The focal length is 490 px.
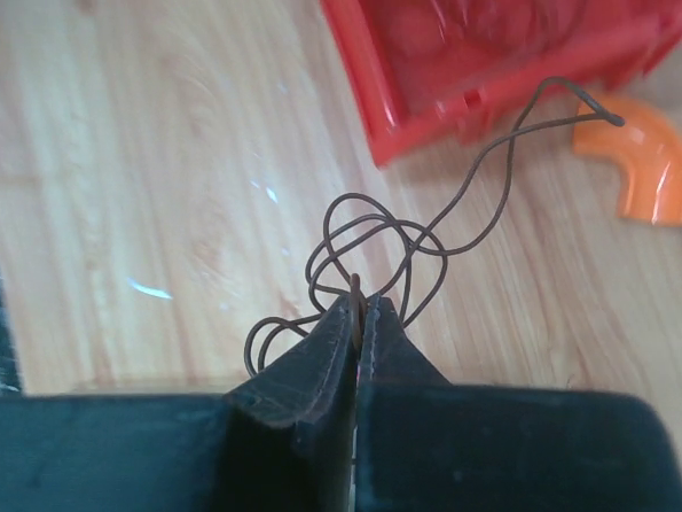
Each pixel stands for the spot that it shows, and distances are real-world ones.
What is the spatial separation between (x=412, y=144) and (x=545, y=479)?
0.228 meters

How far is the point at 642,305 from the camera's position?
27.0 cm

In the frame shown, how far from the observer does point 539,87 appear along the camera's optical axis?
0.215 m

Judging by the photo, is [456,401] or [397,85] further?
[397,85]

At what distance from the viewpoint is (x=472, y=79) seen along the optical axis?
0.293 meters

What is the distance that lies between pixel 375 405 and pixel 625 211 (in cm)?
27.9

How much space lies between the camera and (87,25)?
357mm

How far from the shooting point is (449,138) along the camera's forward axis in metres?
0.297

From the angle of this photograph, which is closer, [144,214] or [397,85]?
[397,85]

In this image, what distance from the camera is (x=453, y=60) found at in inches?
11.63

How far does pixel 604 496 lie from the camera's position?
2.9cm

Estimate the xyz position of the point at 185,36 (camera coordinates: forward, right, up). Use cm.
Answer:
(34.0, -10.5, 15.0)

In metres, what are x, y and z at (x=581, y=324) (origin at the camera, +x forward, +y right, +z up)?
(0.278, 0.141, -0.040)

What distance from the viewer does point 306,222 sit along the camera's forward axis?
317 mm

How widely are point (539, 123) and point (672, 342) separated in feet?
0.485

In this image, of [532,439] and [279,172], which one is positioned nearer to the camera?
[532,439]

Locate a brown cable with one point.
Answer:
[407,235]

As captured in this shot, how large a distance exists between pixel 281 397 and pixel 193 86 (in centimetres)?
30.8
